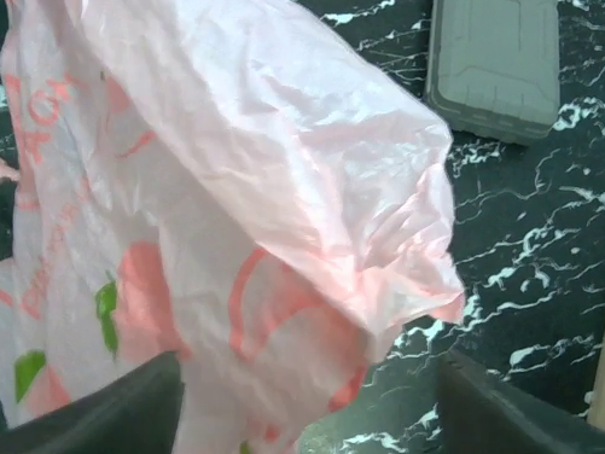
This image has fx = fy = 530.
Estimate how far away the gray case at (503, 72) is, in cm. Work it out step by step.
Real size ~ 12.5 cm
Opposite edges: (428, 72), (558, 72)
Size in the image = 558 - 428 = 130 px
Depth = focal length * real size / size in the image = 530 * 12.5 / 130 = 51.0 cm
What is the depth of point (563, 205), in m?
0.501
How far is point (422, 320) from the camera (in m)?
0.442
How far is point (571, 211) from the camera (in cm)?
50.1
